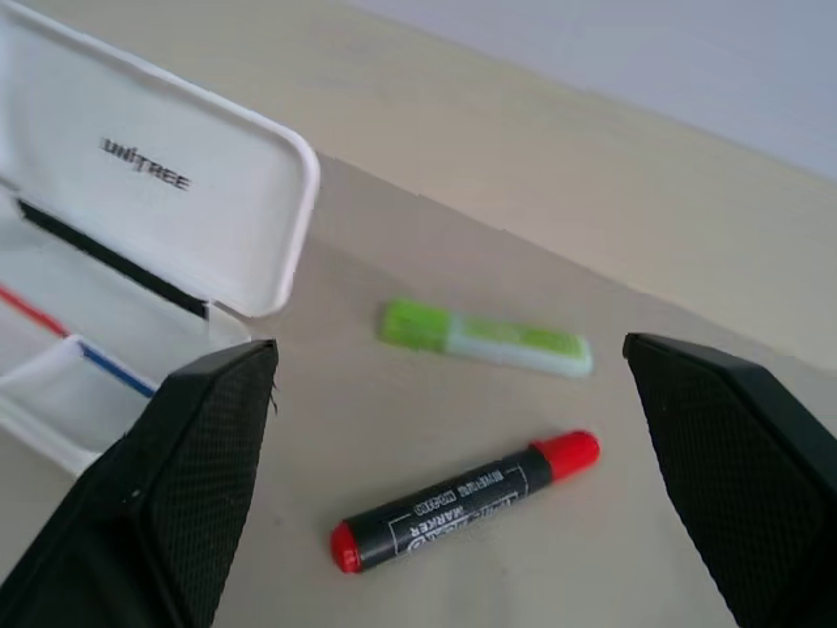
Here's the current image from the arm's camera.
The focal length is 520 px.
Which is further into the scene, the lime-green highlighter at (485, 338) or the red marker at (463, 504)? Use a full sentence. Of the lime-green highlighter at (485, 338) and the red marker at (463, 504), the more distant from the viewpoint is the lime-green highlighter.
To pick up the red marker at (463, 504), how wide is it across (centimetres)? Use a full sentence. The estimated width of the red marker at (463, 504) is 2 centimeters.
